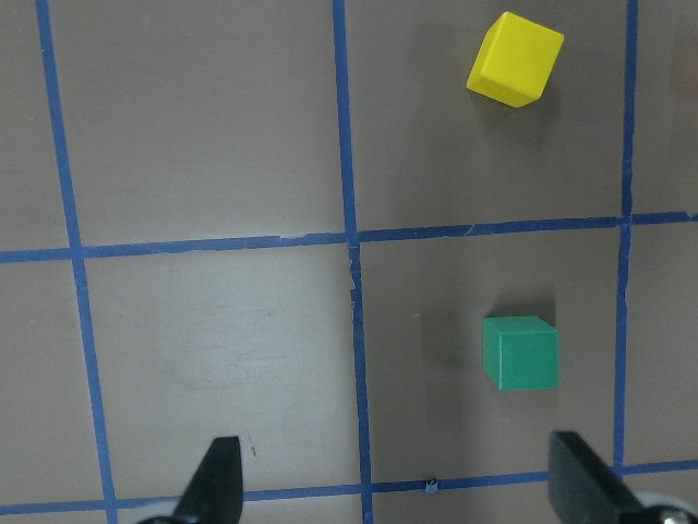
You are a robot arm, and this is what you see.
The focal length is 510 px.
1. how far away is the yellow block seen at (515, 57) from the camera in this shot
Around 37.7 centimetres.
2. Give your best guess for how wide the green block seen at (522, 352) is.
6.2 centimetres, roughly.
